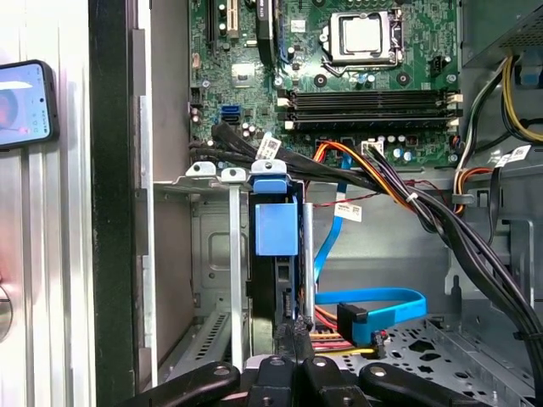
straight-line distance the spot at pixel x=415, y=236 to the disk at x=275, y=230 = 0.206 metres
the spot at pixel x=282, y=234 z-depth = 0.168 metres
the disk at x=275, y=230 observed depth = 0.167 metres
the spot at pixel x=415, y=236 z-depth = 0.321 metres
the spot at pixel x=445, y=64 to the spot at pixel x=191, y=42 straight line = 0.230 metres
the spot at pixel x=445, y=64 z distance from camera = 0.295 metres
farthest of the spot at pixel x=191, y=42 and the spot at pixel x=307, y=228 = the spot at pixel x=191, y=42
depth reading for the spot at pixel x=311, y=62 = 0.305 metres
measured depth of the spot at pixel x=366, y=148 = 0.280 metres
